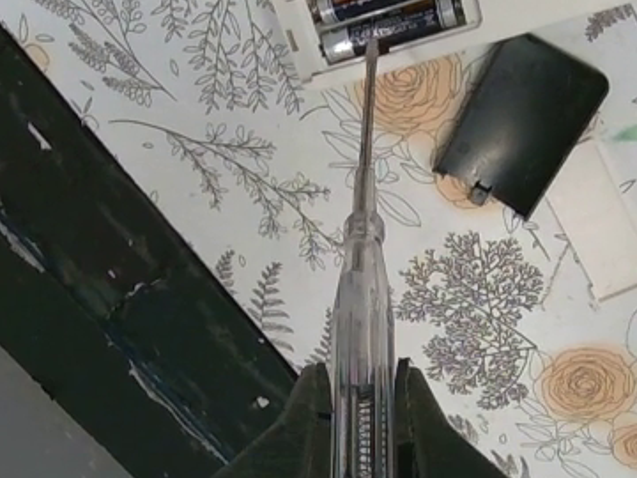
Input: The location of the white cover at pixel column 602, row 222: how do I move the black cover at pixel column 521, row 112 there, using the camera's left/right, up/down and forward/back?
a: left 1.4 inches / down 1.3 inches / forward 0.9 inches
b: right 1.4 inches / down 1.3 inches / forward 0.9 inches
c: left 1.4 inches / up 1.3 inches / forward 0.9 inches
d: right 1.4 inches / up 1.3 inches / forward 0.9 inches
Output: b
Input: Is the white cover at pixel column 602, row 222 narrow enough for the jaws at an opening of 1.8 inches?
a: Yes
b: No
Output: a
